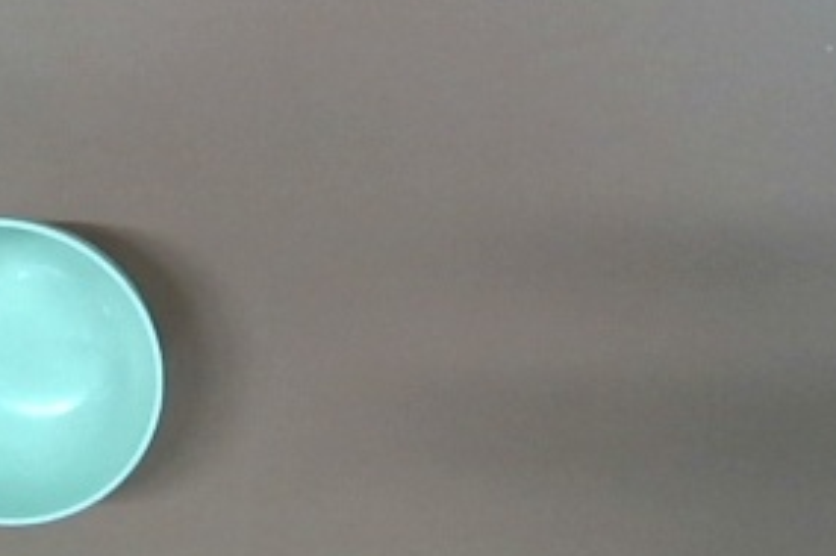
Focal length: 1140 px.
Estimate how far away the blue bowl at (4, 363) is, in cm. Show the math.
Physical size: about 13.2 cm
Edge pixels: (2, 219), (2, 522)
Size in pixels = 522 - 219 = 303 px
Depth = focal length * physical size / size in pixels = 1140 * 13.2 / 303 = 49.7 cm
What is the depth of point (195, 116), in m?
0.505
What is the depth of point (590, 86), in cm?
50.2
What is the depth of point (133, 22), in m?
0.497
